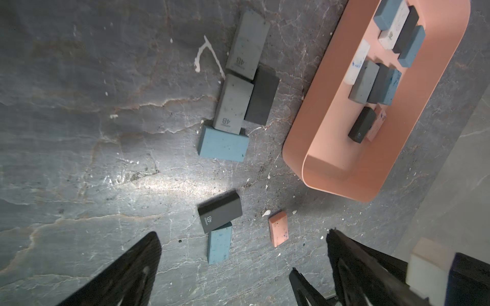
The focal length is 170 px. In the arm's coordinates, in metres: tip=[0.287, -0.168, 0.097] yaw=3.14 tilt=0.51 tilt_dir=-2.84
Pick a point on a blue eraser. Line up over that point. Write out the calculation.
Blue eraser: at (222, 144)
Spot straight below the gripper: (203, 176)
Gap right in the image ≈ 0.016 m
Gap up in the image ≈ 0.031 m
Image right, in the arm's axes = (cos(yaw), sin(yaw)) = (cos(3.14), sin(3.14)) = (-1.000, 0.002)
Image up, in the arm's axes = (-sin(yaw), cos(yaw)) = (-0.002, -1.000)
Move = gap right × image right + gap up × image up = 0.016 × (-1.000, 0.002) + 0.031 × (-0.002, -1.000) = (-0.016, -0.031) m
Goal = tip + move = (0.287, -0.168) + (-0.016, -0.031) = (0.271, -0.199) m
Length of the move = √((-0.016)² + (-0.031)²) = 0.035 m
Lined up to begin with (within 0.02 m)? 0.035 ≥ 0.02, so no
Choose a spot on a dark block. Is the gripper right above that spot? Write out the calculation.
Dark block: at (266, 81)
Spot straight below the gripper: (203, 176)
Gap right in the image ≈ 0.060 m
Gap up in the image ≈ 0.081 m
Image right, in the arm's axes = (cos(yaw), sin(yaw)) = (cos(3.14), sin(3.14)) = (-1.000, 0.002)
Image up, in the arm's axes = (-sin(yaw), cos(yaw)) = (-0.002, -1.000)
Move = gap right × image right + gap up × image up = 0.060 × (-1.000, 0.002) + 0.081 × (-0.002, -1.000) = (-0.060, -0.081) m
Goal = tip + move = (0.287, -0.168) + (-0.060, -0.081) = (0.227, -0.249) m
Length of the move = √((-0.060)² + (-0.081)²) = 0.101 m
Lined up (within 0.02 m)? 0.101 ≥ 0.02, so no
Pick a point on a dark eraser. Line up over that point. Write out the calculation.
Dark eraser: at (366, 118)
Spot straight below the gripper: (203, 176)
Gap right in the image ≈ 0.222 m
Gap up in the image ≈ 0.037 m
Image right, in the arm's axes = (cos(yaw), sin(yaw)) = (cos(3.14), sin(3.14)) = (-1.000, 0.002)
Image up, in the arm's axes = (-sin(yaw), cos(yaw)) = (-0.002, -1.000)
Move = gap right × image right + gap up × image up = 0.222 × (-1.000, 0.002) + 0.037 × (-0.002, -1.000) = (-0.222, -0.037) m
Goal = tip + move = (0.287, -0.168) + (-0.222, -0.037) = (0.065, -0.205) m
Length of the move = √((-0.222)² + (-0.037)²) = 0.225 m
Lined up to begin with (within 0.02 m)? 0.225 ≥ 0.02, so no
